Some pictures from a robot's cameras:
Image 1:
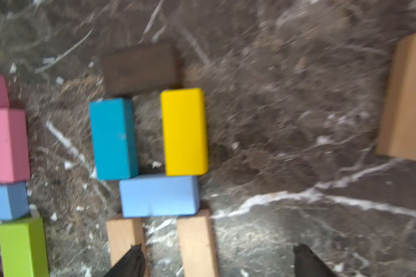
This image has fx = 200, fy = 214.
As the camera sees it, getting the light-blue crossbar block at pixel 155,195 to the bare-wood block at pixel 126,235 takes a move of 1.0 inches to the left, 1.3 inches down and 0.3 inches forward.
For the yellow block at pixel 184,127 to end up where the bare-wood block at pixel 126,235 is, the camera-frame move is 2.0 inches to the left, 3.2 inches down and 0.6 inches forward.
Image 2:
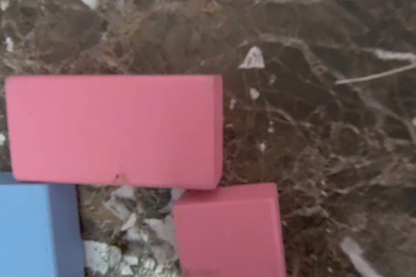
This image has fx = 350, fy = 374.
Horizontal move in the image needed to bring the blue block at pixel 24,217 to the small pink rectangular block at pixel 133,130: right.
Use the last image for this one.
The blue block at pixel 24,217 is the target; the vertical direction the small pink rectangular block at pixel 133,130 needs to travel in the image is down.
